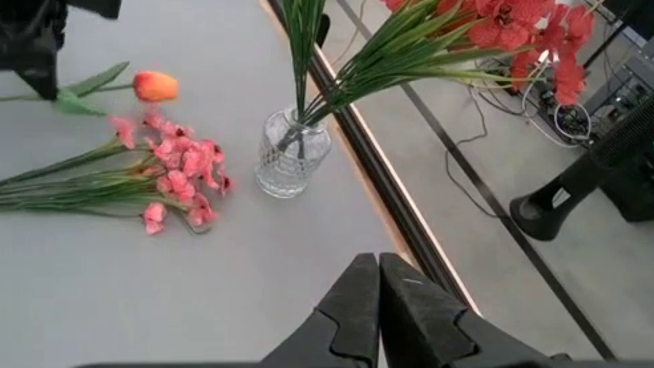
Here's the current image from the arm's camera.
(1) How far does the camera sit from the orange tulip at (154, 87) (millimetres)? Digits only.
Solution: 476
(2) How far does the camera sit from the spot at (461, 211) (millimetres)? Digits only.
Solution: 2060
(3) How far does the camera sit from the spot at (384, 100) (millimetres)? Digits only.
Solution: 2485
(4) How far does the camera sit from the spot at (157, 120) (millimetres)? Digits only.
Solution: 489
